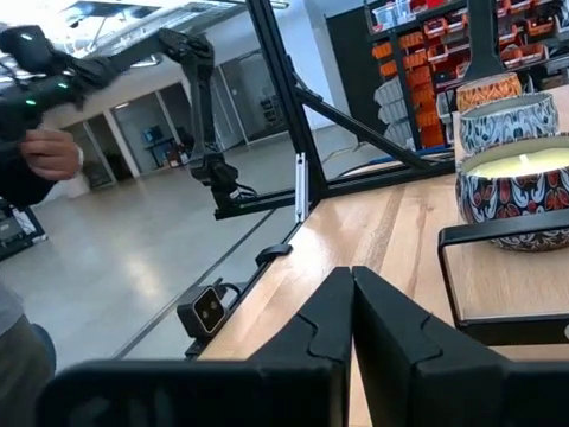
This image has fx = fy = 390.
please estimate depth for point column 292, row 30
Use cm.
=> 501.4
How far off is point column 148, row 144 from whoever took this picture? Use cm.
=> 588.3
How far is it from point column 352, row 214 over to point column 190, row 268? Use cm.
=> 288.4
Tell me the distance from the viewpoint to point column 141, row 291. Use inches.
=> 128.8
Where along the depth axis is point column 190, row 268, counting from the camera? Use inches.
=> 133.2
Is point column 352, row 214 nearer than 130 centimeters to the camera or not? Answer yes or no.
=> Yes.
